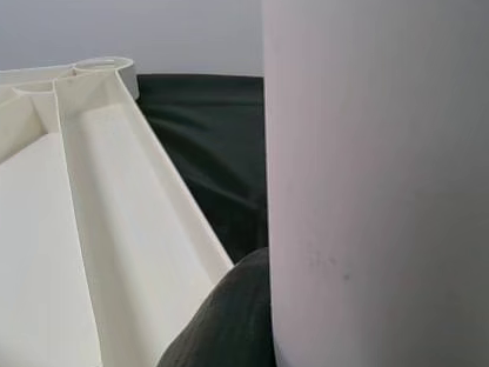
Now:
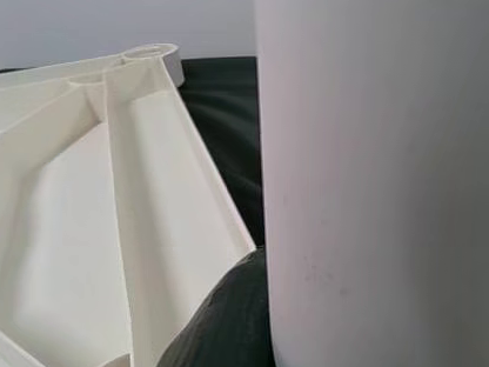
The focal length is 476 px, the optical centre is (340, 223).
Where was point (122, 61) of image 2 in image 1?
[74, 72]
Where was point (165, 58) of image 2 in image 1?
[121, 71]
